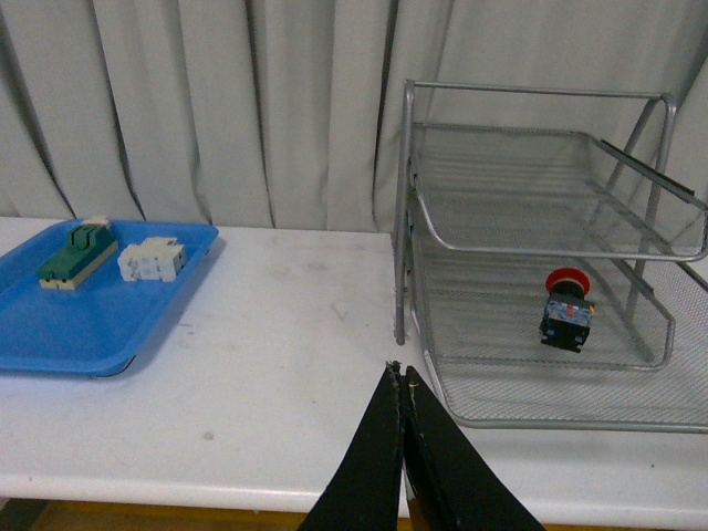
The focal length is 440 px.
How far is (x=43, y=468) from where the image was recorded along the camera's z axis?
358 millimetres

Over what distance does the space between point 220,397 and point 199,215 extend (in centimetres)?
39.1

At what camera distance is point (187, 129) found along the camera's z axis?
0.643m

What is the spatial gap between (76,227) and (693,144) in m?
0.885

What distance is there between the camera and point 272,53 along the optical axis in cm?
57.6

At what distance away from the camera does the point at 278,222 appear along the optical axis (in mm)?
735

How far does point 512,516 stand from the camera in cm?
6.0

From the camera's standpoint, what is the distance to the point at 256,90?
2.034 feet

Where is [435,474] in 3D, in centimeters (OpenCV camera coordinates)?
(1.3, 3.1, 6.8)

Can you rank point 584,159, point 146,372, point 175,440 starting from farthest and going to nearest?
point 584,159, point 146,372, point 175,440

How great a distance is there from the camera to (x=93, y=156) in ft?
2.195

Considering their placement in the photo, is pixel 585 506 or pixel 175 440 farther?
pixel 175 440

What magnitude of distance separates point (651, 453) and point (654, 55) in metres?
0.504

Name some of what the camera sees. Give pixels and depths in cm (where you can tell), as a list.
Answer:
- flat blue tray (66, 321)
- rack (531, 409)
- button (569, 311): 38.7 cm
- green-and-beige block (75, 252): 60.0 cm
- white block (152, 260): 58.2 cm

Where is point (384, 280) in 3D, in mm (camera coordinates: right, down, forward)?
(43, 11, 614)

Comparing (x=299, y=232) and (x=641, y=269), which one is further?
(x=299, y=232)

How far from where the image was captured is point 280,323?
1.732 feet

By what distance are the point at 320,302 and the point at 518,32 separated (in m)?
0.432
